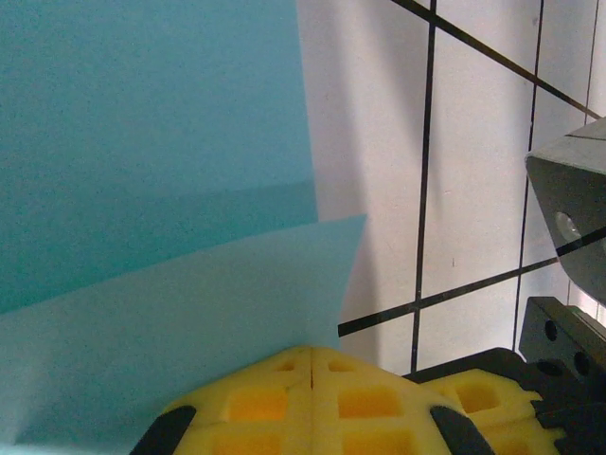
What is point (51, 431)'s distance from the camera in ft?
0.211

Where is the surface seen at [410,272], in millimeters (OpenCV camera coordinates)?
(38, 15, 132)

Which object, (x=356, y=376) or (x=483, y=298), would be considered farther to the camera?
(x=483, y=298)

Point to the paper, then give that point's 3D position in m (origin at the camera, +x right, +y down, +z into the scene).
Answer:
(152, 190), at (-0.028, -0.008, 0.072)

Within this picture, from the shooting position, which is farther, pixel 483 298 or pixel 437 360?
pixel 483 298

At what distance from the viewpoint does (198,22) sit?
0.074m

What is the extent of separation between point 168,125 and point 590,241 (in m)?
0.106

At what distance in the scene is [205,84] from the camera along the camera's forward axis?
0.076 metres

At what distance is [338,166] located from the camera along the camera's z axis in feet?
0.340

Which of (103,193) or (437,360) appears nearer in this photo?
(103,193)

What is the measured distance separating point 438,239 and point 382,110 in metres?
0.057

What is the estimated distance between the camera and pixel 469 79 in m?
0.146

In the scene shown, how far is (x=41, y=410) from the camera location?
63 millimetres

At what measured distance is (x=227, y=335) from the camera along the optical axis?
8.5 centimetres

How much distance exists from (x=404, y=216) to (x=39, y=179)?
4.02 inches

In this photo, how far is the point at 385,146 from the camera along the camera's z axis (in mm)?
116

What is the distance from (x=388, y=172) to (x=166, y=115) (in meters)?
0.071

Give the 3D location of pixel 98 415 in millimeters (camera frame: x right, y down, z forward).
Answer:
(-38, 35, 69)
